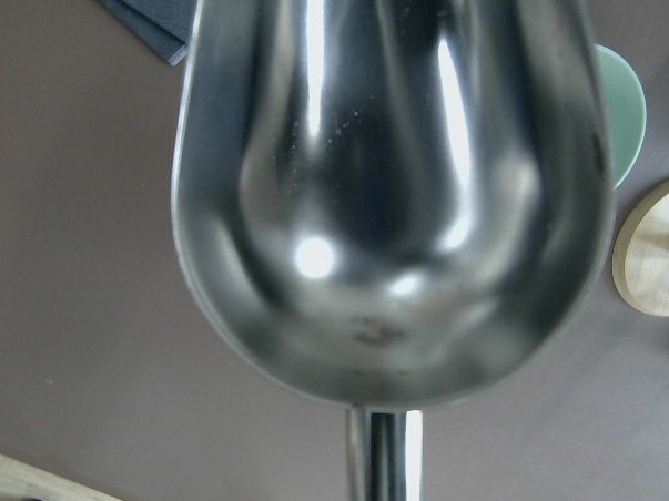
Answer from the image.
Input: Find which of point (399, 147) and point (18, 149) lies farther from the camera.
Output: point (18, 149)
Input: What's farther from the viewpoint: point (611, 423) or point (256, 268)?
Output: point (611, 423)
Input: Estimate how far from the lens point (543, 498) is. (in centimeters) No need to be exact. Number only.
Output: 61
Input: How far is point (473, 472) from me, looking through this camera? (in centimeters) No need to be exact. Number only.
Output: 58
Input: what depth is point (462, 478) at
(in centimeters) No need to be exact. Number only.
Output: 58
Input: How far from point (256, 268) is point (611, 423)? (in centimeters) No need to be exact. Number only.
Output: 58
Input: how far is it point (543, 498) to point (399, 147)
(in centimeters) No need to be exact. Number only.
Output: 61
